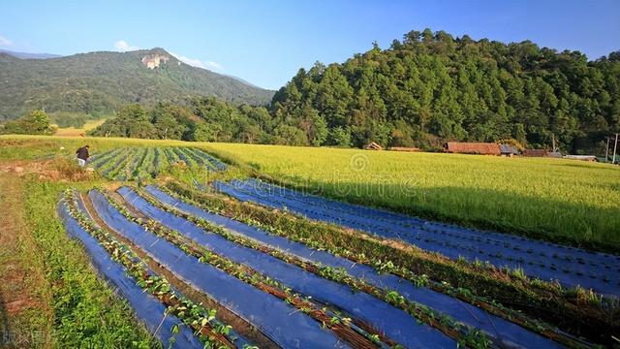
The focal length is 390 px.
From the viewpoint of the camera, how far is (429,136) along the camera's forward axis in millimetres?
79750

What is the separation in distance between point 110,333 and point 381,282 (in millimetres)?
3844

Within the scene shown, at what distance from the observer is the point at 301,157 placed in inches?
1203

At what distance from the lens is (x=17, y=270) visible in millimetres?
6527

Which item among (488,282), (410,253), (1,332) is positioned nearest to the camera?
(1,332)

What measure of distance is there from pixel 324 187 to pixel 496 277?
9.36m

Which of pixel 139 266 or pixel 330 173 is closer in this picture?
pixel 139 266

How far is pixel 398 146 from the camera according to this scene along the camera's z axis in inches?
2985

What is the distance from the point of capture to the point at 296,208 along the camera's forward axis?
40.8ft

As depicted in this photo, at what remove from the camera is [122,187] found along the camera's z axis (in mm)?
15969

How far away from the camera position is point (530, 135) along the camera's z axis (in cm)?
7762

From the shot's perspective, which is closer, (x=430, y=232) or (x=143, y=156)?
(x=430, y=232)

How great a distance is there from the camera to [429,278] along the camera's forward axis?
6.65 metres

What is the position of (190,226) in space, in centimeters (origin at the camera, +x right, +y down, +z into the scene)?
(-309, 134, 1011)

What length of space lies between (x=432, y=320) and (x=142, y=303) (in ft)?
13.1

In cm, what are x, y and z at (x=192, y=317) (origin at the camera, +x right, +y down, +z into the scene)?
(-153, 186, 510)

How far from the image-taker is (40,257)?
7.26 m

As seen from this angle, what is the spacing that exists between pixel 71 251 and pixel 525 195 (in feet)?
43.1

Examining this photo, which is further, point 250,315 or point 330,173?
point 330,173

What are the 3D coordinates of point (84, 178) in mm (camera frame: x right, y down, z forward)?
(-10130, 196, 17594)

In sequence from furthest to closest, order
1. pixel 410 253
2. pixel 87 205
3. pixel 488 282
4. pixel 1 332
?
pixel 87 205, pixel 410 253, pixel 488 282, pixel 1 332

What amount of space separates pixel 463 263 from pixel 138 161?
2392 centimetres

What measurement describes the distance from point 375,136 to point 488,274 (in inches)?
2863
